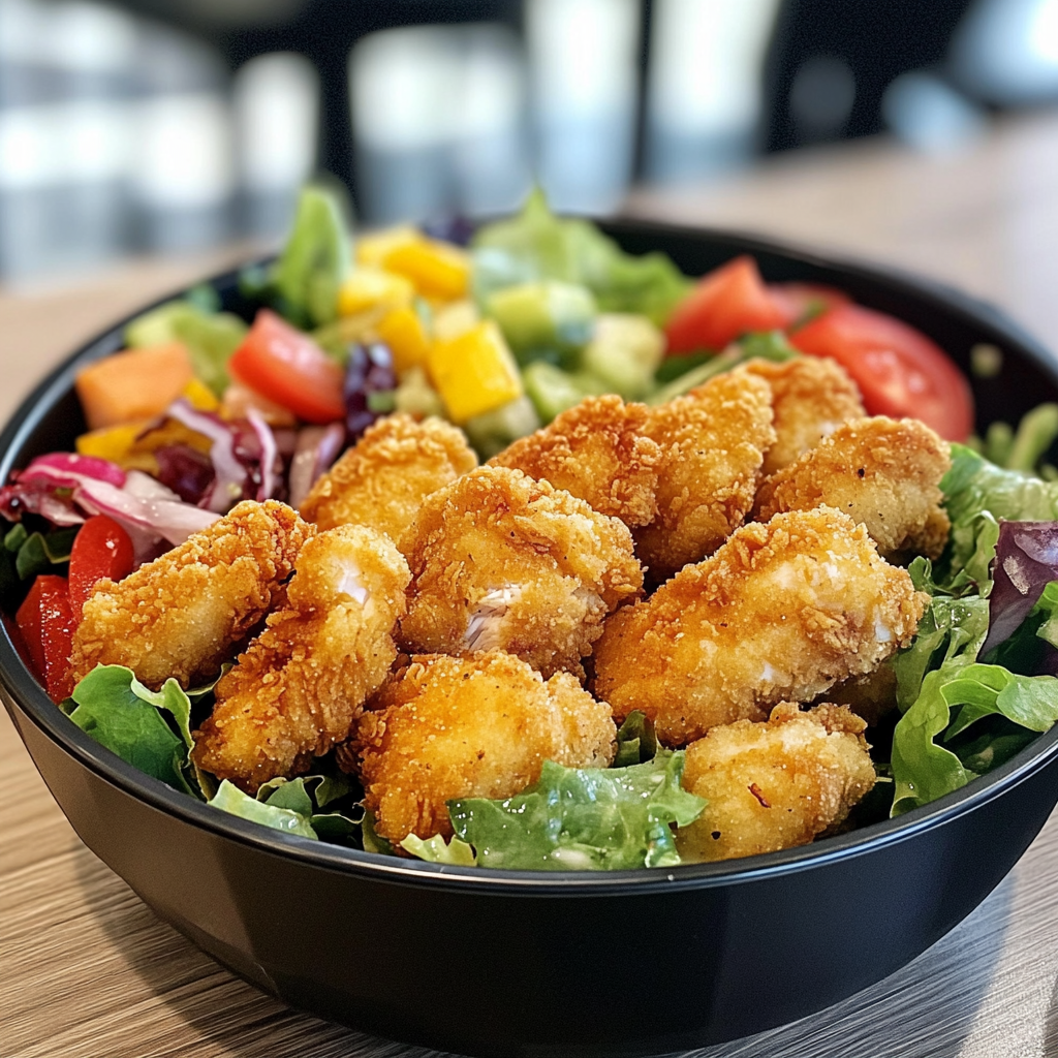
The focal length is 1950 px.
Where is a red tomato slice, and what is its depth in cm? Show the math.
Location: (892, 367)
Opposite edges: (818, 318), (972, 421)
Size in pixels = sqrt((972 - 818)^2 + (421 - 318)^2) = 185 px
True size ≈ 5.0 cm
Distance from the camera = focal length * true size / size in pixels = 1950 * 5.0 / 185 = 52.7 cm
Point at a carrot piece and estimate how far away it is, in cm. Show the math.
Location: (133, 384)
Opposite edges: (82, 405), (189, 361)
Size in pixels = sqrt((189 - 82)^2 + (405 - 361)^2) = 116 px
True size ≈ 3.0 cm
Distance from the camera = focal length * true size / size in pixels = 1950 * 3.0 / 116 = 50.4 cm
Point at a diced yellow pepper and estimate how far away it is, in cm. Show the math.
Location: (474, 372)
Opposite edges: (457, 423), (492, 320)
Size in pixels = sqrt((492 - 457)^2 + (423 - 320)^2) = 109 px
True size ≈ 2.7 cm
Distance from the camera = focal length * true size / size in pixels = 1950 * 2.7 / 109 = 48.3 cm
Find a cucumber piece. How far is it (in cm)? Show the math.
Location: (543, 318)
Opposite edges: (486, 312), (593, 323)
Size in pixels = sqrt((593 - 486)^2 + (323 - 312)^2) = 108 px
True size ≈ 3.0 cm
Distance from the camera = focal length * true size / size in pixels = 1950 * 3.0 / 108 = 54.2 cm
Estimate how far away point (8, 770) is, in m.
0.444
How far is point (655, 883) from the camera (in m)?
0.340
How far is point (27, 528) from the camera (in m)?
0.453
